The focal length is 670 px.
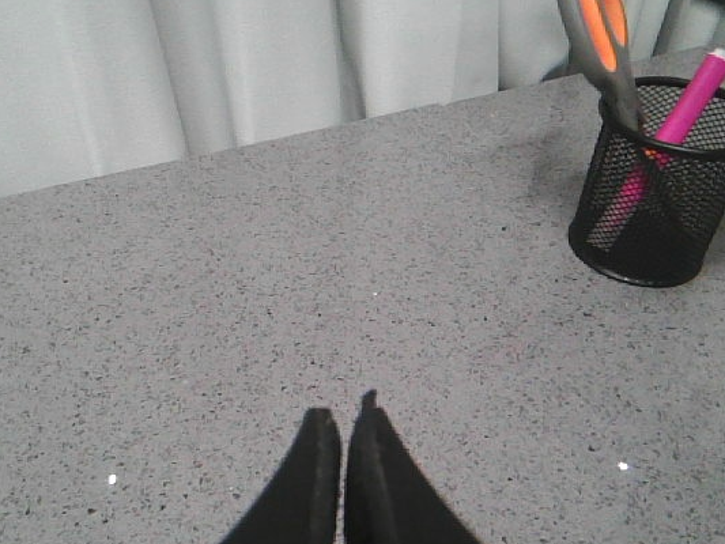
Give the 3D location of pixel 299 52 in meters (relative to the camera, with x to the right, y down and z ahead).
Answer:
(-0.047, -0.166, 0.507)

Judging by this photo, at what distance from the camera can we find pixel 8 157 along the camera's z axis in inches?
19.05

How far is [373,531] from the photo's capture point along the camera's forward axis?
7.7 centimetres

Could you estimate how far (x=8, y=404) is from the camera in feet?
1.104

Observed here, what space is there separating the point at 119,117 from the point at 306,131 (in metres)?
0.150

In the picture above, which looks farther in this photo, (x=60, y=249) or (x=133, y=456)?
(x=60, y=249)

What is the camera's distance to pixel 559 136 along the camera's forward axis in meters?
0.539

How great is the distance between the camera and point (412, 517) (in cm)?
7.9

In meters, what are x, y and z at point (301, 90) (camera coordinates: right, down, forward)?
(-0.048, -0.143, 0.527)

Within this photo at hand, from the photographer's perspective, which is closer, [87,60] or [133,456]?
[133,456]

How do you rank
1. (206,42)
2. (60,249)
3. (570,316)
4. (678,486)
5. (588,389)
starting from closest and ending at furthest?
(678,486), (588,389), (570,316), (60,249), (206,42)

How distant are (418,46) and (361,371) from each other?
0.304 metres

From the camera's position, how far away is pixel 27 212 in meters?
0.456

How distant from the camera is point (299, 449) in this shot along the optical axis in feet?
0.309

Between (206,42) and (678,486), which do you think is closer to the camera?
(678,486)

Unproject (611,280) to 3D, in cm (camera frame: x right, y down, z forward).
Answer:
(14.9, 0.5, 40.8)

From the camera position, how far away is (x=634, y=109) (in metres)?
0.368

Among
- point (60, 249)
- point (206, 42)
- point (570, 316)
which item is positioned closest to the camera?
point (570, 316)

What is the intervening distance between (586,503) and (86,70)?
386mm

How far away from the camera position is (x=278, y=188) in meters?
0.483

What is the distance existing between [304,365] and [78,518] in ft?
0.418

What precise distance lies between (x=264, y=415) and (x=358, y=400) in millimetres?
48

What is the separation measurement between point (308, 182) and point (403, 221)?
0.266 ft
